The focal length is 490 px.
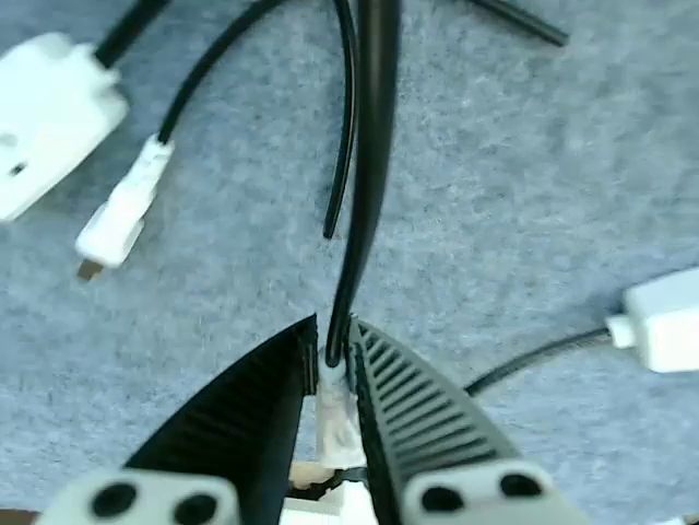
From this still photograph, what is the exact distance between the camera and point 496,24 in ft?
0.419

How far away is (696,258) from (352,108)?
0.412 feet

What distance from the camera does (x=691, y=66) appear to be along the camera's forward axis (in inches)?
5.16

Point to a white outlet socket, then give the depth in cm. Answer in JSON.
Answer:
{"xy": [49, 104], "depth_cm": 12.4}

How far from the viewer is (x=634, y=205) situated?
15.5cm

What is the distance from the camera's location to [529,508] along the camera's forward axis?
72 millimetres

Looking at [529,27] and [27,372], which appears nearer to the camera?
[529,27]

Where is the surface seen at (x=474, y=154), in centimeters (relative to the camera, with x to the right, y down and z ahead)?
(3.7, -3.3, 14.8)

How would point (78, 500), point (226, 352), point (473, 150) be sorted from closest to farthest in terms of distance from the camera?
point (78, 500) → point (473, 150) → point (226, 352)

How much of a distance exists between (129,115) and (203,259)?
0.053 m

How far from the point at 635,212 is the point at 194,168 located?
139 mm

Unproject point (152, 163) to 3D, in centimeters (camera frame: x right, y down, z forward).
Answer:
(-5.7, -2.9, 14.3)

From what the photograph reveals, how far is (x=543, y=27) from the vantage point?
126 millimetres

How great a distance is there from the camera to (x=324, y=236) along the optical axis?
0.166 m

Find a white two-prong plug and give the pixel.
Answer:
(336,420)

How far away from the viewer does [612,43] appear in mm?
129

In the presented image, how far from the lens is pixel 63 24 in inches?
5.21

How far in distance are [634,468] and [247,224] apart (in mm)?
223

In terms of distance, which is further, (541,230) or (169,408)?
(169,408)
